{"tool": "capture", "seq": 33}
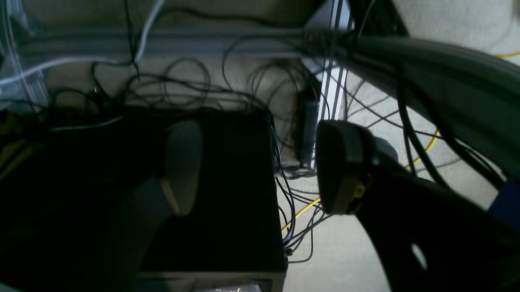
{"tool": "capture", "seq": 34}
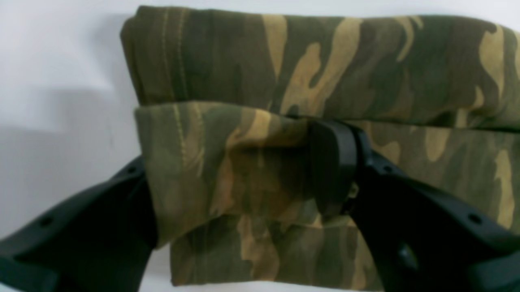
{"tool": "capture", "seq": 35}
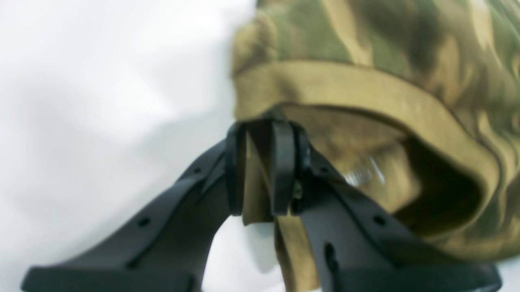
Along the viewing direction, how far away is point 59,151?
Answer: 16.5 centimeters
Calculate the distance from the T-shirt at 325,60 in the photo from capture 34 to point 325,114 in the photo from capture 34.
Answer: 2.5 centimeters
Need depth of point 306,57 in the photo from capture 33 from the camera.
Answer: 57.8 centimeters
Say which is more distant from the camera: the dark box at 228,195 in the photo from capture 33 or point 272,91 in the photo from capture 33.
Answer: point 272,91 in the photo from capture 33
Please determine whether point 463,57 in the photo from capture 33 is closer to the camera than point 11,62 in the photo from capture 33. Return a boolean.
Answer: true
